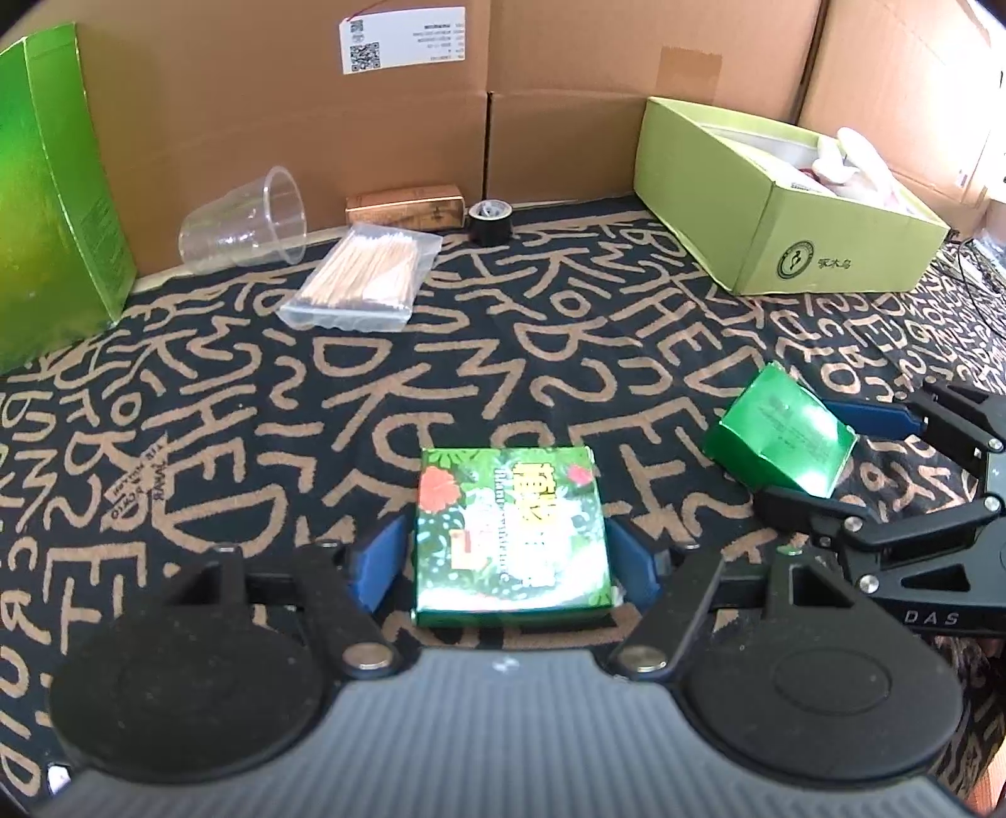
Hey, how wide's the flowered green box located at (513, 535) (meters)?
=> 0.059 metres
How much distance lies between the open lime box located at (786, 208) and the black tape roll located at (492, 224), point to point (meters)?
=> 0.189 metres
For a 0.06 metres opening, is the black tape roll located at (492, 224) narrow enough? (Y/N)
=> Y
From the camera's point of view, which is nearer: the brown box located at (406, 205) or the patterned cloth located at (441, 378)?
=> The patterned cloth
